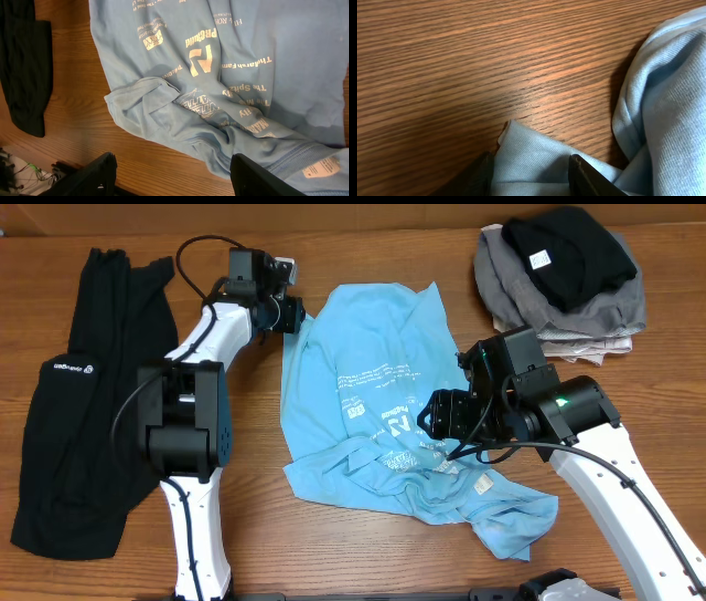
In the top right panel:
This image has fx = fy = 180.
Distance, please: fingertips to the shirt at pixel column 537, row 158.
0.5 cm

